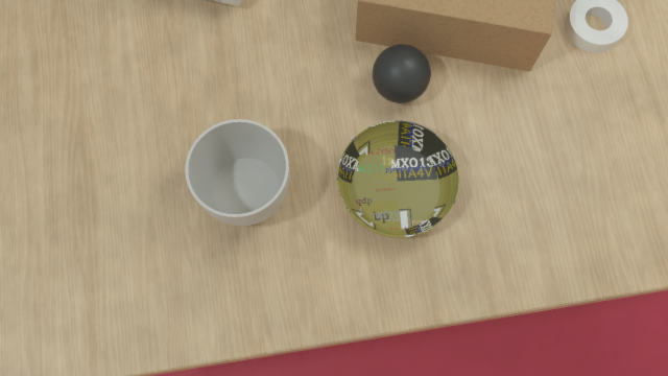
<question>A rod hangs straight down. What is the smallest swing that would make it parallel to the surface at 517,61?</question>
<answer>~0°</answer>
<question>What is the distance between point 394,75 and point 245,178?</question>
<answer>~19.8 centimetres</answer>
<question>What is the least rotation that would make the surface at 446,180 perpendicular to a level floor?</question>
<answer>~33°</answer>
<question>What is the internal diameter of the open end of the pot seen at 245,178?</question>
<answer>~9.8 centimetres</answer>
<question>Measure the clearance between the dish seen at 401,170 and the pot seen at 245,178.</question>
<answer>~5.1 centimetres</answer>
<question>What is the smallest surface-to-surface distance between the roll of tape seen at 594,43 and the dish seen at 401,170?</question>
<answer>~21.7 centimetres</answer>
